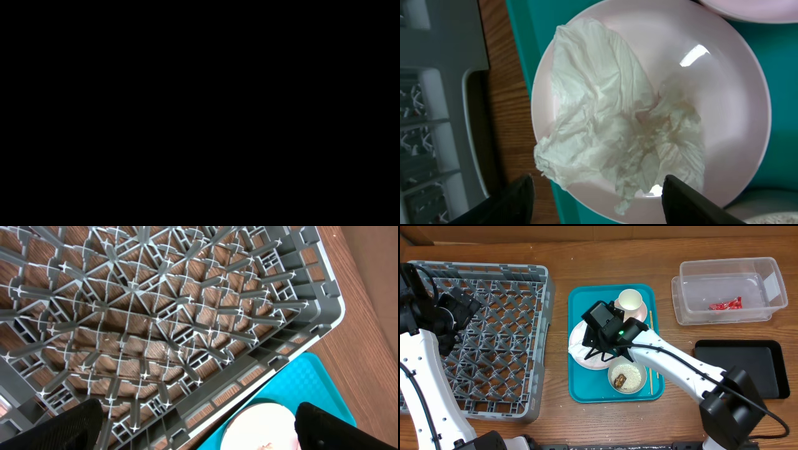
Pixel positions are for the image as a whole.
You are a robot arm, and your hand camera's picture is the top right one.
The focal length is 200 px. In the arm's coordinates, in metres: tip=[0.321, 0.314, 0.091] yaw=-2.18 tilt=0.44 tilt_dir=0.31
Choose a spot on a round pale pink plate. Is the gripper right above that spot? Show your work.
Round pale pink plate: pixel (723, 81)
Going straight down, the gripper lands at: (635, 132)
Error right in the picture ≈ 0.064 m
Error up in the picture ≈ 0.047 m
Picture right, in the arm's axes = (cos(yaw), sin(yaw)) = (cos(-2.18), sin(-2.18)) = (-0.572, -0.820)
Picture up, in the arm's axes = (-sin(yaw), cos(yaw)) = (0.820, -0.572)
Move = error right * picture right + error up * picture up = 0.064 * (-0.572, -0.820) + 0.047 * (0.820, -0.572) = (0.002, -0.079) m
New position = tip + move = (0.321, 0.314) + (0.002, -0.079) = (0.323, 0.235) m
Length of the move = sqrt(0.002^2 + (-0.079)^2) = 0.079 m
Lined up (within 0.02 m)? 0.079 >= 0.02, so no
